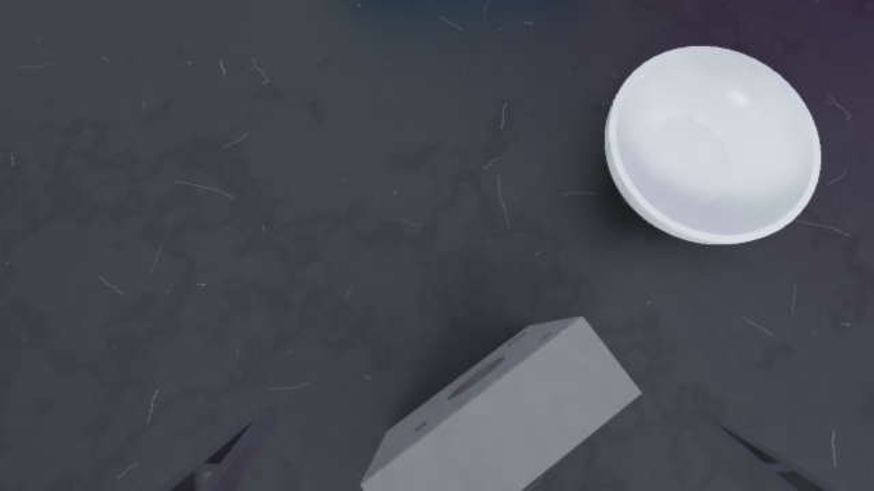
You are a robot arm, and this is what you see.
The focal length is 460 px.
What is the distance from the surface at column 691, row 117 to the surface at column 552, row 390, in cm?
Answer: 17
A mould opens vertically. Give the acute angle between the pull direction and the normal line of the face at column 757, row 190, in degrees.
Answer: 37
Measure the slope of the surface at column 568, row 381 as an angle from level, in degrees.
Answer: 0
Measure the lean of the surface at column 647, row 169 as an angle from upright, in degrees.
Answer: 90
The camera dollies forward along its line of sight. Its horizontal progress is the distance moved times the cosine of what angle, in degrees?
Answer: 78
